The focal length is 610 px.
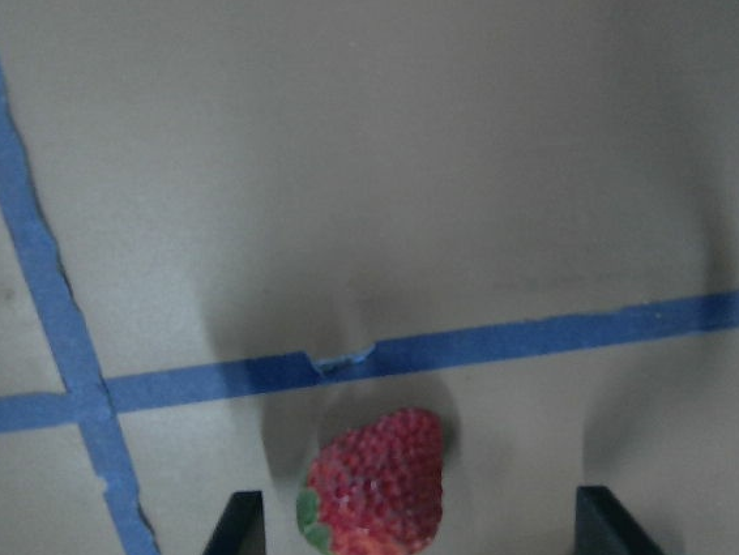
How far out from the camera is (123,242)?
13.4 cm

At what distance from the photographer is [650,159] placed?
131 millimetres

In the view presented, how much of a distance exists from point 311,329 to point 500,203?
2.04 inches

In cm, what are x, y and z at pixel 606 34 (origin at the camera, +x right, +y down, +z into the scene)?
(4.7, -4.9, 12.2)

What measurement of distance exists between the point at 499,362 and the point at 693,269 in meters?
0.049

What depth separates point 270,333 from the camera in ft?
0.466

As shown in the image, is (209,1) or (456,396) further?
(456,396)

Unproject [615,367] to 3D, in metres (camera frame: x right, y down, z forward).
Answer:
(0.060, 0.022, 0.147)

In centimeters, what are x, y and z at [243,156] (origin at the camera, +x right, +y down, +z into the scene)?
(-2.7, -2.6, 12.8)

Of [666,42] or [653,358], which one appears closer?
[666,42]

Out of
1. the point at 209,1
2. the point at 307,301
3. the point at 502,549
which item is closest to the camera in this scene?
the point at 209,1

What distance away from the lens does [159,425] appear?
149mm

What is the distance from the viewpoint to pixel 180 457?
0.500 feet

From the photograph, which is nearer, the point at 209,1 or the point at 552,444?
the point at 209,1

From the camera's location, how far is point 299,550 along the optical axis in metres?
0.163

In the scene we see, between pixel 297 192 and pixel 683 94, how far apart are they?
83mm

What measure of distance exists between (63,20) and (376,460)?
0.110m

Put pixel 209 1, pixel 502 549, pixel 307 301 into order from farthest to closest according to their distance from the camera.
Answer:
pixel 502 549
pixel 307 301
pixel 209 1

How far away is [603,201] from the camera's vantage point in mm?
134

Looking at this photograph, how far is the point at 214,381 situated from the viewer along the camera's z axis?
0.146 m

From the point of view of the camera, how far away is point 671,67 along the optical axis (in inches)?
4.91

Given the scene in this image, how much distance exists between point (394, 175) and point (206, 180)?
0.132ft

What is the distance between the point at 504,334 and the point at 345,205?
0.160 ft
